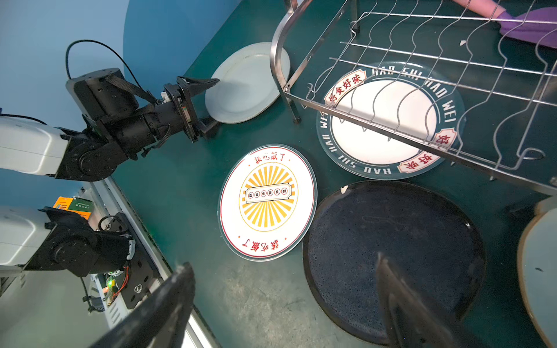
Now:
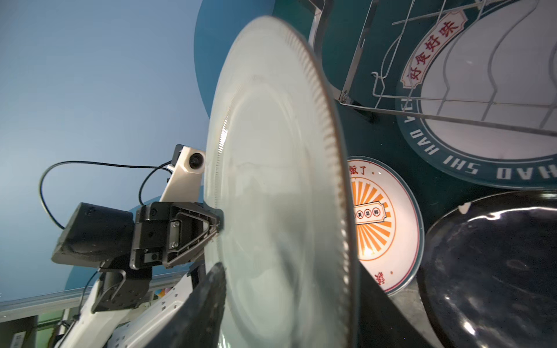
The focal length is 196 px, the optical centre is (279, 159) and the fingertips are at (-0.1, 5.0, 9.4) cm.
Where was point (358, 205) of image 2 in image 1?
[270, 184]
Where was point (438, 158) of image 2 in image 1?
[335, 155]
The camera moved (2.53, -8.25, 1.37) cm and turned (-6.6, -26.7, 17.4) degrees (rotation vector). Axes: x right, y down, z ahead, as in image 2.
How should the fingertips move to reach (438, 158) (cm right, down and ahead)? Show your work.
In image 1: (335, 155)
Lens distortion: small
Corrected for the turn = (335, 155) rotated by (6.6, 26.7, -17.4) degrees = (450, 88)
Disparity in y = 88 - 158 = -70 px
Pixels from centre = 88 - 159 = -71 px
Depth = (focal length * move down - pixels from centre * move ahead) / disparity = (196 * (-8.25) - (-71) * 1.37) / (-70) = (-1617 - (-97.27)) / (-70) = -1519.73 / (-70) = 21.7 cm
Right of the camera = (x - centre x) * depth / focal length = (438 - 279) * 21.7 / 196 = 17.6 cm
Down from the camera = (y - centre y) * depth / focal length = (158 - 159) * 21.7 / 196 = -0.1 cm
Offset = (right, down, depth) - fingertips = (17.6, -0.1, 21.7) - (-0.1, 5.0, 9.4) = (17.7, -5.1, 12.3) cm
Would the fingertips close on that exact spot? no
